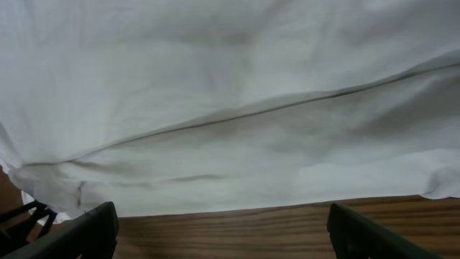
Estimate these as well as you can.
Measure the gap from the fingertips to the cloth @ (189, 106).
4.5 inches
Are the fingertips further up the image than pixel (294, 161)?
no
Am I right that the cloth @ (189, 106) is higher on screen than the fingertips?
yes
